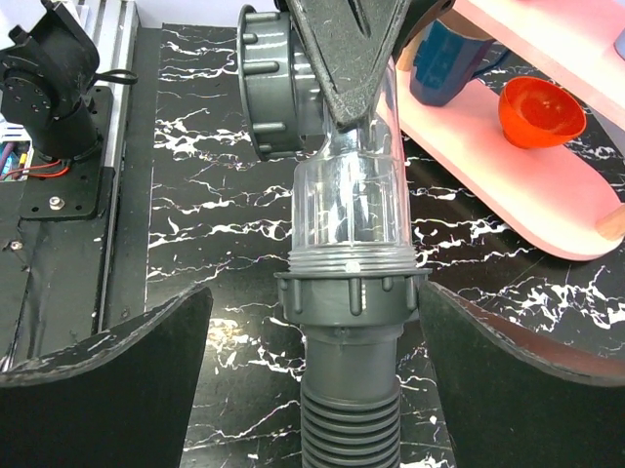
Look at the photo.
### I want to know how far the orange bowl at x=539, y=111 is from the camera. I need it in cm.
51.6

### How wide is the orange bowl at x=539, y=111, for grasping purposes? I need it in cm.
11.0

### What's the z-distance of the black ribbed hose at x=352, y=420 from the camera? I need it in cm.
15.1

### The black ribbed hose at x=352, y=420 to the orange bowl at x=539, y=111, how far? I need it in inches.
20.7

